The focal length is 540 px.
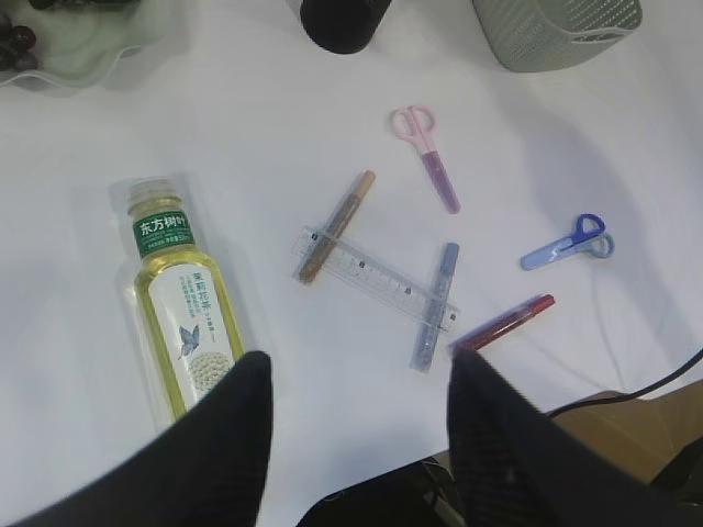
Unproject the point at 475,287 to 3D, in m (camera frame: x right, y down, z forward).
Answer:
(0.121, 0.041, 0.534)

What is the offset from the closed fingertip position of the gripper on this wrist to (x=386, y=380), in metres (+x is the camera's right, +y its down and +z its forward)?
(0.028, 0.088, 0.357)

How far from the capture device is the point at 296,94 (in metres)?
0.531

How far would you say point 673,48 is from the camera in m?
0.742

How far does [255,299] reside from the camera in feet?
1.509

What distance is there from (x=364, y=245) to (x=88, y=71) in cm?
27.8

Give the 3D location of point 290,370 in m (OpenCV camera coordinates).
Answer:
(-0.052, 0.105, 0.453)

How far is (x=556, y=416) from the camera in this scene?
53.4 cm

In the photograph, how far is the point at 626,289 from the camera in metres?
0.596

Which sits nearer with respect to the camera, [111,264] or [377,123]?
[111,264]

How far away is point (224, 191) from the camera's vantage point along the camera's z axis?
18.86 inches

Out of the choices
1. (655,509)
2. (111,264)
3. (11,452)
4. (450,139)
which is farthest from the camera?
(450,139)

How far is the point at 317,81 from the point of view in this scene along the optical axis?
1.784ft

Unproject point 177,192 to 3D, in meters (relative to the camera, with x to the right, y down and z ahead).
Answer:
(-0.147, -0.044, 0.454)

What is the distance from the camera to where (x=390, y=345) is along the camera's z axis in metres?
0.488

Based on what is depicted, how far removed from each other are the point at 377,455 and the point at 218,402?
0.396m

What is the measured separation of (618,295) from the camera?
1.936 ft

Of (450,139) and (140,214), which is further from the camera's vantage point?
(450,139)

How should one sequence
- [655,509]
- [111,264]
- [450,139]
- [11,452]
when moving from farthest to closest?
[450,139] > [111,264] > [11,452] > [655,509]

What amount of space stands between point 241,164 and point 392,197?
0.149 meters

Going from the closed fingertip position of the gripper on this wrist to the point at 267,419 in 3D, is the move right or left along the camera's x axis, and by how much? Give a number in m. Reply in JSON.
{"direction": "left", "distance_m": 0.020}

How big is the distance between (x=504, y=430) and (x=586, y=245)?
55.5cm

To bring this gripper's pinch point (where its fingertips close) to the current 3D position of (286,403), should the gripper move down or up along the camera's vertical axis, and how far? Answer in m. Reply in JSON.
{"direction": "down", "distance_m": 0.098}

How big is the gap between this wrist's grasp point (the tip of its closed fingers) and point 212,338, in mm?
280

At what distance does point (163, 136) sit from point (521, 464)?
460 mm

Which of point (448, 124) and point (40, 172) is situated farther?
point (448, 124)

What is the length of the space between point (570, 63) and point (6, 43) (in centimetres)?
56.5
